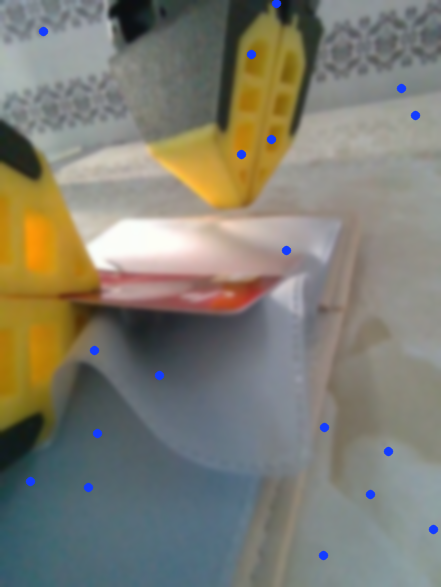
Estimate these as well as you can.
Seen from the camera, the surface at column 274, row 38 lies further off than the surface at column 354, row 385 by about 4.3 centimeters.
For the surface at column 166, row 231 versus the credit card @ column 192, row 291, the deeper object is the surface at column 166, row 231.
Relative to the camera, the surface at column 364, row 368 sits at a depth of 7.6 centimeters.
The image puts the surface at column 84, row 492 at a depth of 6.1 centimeters.
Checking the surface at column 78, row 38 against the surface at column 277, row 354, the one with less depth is the surface at column 277, row 354.
